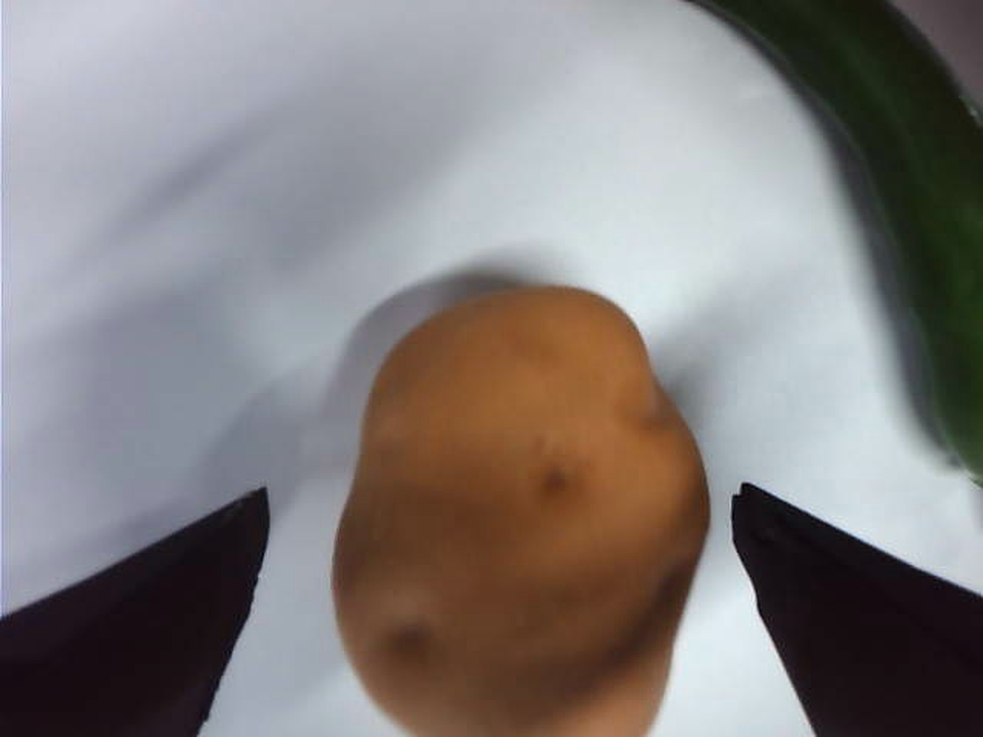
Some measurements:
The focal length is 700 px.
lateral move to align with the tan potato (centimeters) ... right 0.3
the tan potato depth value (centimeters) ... 10.4
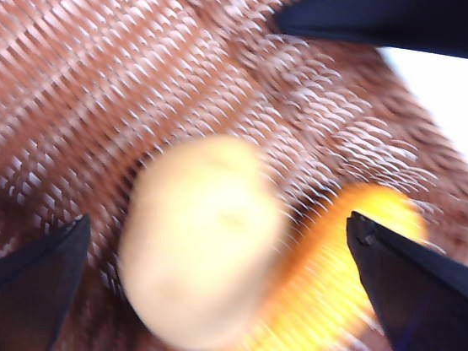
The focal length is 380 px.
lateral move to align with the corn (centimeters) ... right 3.8
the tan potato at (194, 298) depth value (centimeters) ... 16.3
